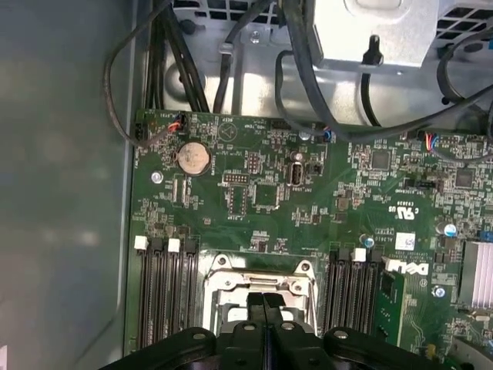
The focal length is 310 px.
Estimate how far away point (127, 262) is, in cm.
20.6
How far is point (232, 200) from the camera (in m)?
0.20
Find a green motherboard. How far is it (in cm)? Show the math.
Position in the image: (256, 193)
Opposite edges: (130, 231), (477, 239)
Apparent size = √((477 - 130)² + (239 - 231)²) = 347 px
Physical size ≈ 23.7 cm
Distance from the camera = focal length · physical size / apparent size = 310 · 23.7 / 347 = 21.2 cm
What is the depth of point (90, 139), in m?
0.15
